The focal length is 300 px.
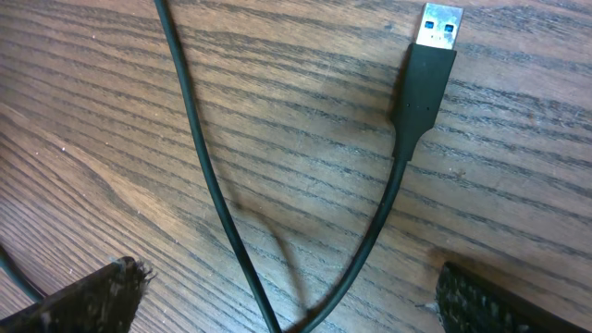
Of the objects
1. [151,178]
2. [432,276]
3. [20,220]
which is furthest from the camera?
[20,220]

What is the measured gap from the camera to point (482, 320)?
0.08m

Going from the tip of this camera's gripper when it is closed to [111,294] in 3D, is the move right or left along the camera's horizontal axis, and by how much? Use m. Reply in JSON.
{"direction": "left", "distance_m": 0.048}

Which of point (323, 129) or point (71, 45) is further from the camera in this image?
point (71, 45)

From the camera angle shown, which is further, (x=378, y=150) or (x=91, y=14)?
(x=91, y=14)

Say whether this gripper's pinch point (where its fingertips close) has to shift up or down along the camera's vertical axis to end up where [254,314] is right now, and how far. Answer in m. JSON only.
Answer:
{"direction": "down", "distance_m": 0.029}

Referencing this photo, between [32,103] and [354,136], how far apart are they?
0.552 feet

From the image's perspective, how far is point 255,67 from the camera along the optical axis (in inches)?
4.67

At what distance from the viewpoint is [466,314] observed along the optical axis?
0.08 meters

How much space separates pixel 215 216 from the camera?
0.425 feet

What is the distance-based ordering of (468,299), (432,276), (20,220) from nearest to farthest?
1. (468,299)
2. (432,276)
3. (20,220)

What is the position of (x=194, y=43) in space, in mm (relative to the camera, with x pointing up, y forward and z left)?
(51, 126, 42)

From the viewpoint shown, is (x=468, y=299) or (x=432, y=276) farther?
(x=432, y=276)

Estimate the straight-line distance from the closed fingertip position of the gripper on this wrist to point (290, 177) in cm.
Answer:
3.8

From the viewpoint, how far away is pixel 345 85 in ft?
0.36

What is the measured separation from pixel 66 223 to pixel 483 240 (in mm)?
192

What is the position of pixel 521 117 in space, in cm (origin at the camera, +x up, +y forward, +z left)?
(1.5, 9.4, -7.2)

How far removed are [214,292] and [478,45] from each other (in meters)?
0.14

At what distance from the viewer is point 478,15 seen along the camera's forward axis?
0.10 metres

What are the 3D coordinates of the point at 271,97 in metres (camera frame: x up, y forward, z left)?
(0.026, 0.118, 0.009)

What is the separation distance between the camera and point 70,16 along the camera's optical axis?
144 millimetres

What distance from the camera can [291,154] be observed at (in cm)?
11.7

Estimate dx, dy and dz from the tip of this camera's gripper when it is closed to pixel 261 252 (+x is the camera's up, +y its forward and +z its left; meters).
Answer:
(-0.001, 0.030, 0.013)

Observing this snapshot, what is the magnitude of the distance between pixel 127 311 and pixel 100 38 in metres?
0.12

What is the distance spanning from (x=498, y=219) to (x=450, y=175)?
21 millimetres

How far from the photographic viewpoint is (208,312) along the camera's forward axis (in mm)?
135

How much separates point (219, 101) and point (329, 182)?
56 millimetres
